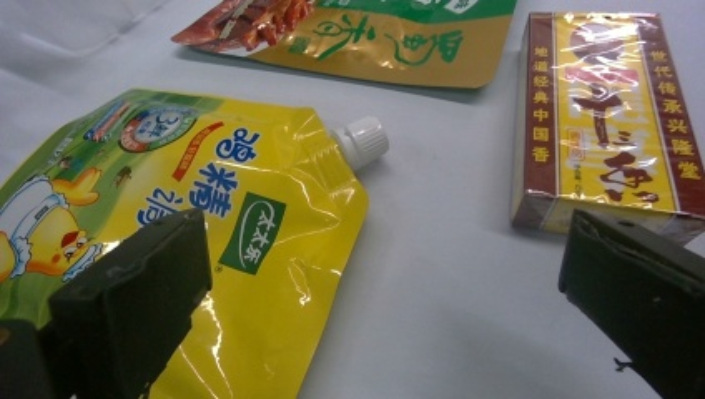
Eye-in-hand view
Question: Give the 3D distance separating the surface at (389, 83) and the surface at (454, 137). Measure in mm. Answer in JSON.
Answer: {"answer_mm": 55}

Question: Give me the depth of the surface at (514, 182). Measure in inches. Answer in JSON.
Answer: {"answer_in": 6.0}

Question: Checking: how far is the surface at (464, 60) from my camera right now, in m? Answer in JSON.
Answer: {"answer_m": 0.201}

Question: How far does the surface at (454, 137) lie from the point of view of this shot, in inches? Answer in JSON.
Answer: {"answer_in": 7.2}

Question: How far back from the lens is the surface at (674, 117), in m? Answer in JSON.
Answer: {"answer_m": 0.140}

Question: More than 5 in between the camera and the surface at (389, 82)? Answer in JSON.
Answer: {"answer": true}

